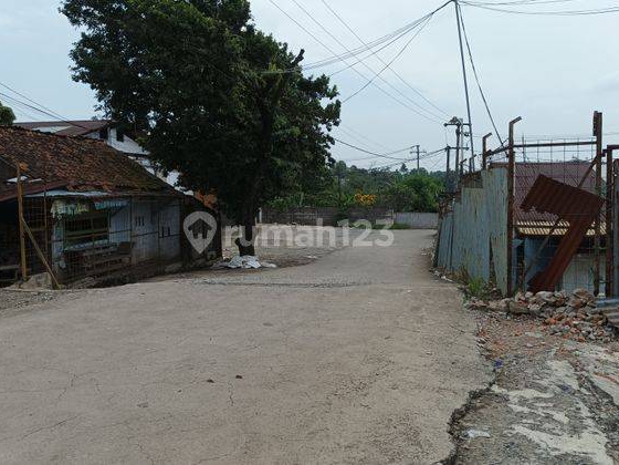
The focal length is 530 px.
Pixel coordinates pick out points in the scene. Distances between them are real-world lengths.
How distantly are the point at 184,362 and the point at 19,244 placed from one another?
9.37 m

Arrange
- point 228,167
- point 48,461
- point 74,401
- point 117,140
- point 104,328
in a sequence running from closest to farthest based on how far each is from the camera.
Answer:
point 48,461, point 74,401, point 104,328, point 228,167, point 117,140

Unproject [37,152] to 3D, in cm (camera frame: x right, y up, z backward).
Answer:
(-763, 225, -1456)

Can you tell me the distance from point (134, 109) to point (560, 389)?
18039 millimetres

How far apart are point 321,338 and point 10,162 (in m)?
10.8

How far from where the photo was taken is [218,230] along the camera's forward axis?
22.5 m

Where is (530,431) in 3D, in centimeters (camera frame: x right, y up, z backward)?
(151, -136, -370)

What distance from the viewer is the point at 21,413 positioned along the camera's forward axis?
381cm

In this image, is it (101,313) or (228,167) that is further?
(228,167)

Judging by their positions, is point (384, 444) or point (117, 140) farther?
point (117, 140)

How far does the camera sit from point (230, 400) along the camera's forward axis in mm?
4061

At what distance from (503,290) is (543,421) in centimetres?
420

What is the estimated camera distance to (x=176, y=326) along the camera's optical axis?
6.56m

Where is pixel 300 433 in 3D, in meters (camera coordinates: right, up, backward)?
(-0.06, -1.33, -3.52)

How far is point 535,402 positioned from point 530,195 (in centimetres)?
416

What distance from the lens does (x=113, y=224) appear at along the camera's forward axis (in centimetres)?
1518

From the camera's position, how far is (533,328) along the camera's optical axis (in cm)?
650

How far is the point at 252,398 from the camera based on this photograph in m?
4.10

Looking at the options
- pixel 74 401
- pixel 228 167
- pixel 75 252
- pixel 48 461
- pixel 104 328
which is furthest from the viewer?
pixel 228 167

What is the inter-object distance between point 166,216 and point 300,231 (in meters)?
20.4

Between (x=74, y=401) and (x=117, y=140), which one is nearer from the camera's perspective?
(x=74, y=401)

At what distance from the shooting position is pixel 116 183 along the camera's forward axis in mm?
15887

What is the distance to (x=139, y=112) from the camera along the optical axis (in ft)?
63.5
